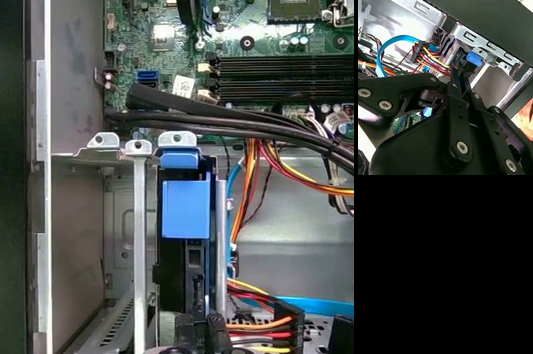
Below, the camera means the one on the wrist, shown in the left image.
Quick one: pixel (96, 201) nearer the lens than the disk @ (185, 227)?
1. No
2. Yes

1. No

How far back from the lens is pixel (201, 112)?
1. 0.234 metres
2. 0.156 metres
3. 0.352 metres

1. 0.234 metres

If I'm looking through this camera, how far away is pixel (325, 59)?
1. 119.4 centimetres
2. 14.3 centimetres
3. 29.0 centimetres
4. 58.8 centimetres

3. 29.0 centimetres

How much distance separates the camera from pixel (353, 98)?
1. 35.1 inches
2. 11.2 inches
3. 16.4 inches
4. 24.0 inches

2. 11.2 inches

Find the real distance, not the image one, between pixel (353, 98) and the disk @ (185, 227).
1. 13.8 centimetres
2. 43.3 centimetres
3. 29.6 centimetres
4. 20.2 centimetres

4. 20.2 centimetres

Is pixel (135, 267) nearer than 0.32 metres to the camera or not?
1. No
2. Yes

2. Yes

